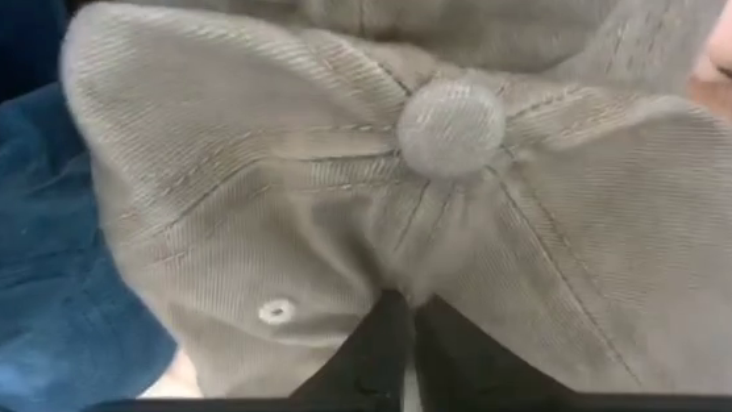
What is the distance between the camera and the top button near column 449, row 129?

86 millimeters

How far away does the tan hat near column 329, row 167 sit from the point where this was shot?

93 millimeters

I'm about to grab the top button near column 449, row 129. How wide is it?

22 millimeters

